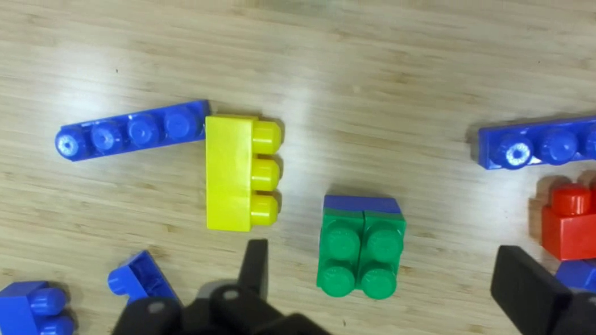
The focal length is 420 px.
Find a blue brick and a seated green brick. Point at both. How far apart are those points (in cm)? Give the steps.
Blue brick: at (168, 125), depth ≈ 32.8 cm
Seated green brick: at (343, 223), depth ≈ 31.1 cm
Gap across the image ≈ 15.6 cm
Depth gap = 32.8 − 31.1 = 1.7 cm
Straight-line distance = √(gap across the image² + depth gap²) = √(15.6² + 1.7²) = 15.7 cm
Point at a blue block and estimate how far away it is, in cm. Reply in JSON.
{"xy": [29, 303], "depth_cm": 39.6}
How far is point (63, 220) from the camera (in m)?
0.40
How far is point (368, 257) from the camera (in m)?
0.33
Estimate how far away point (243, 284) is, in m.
0.12
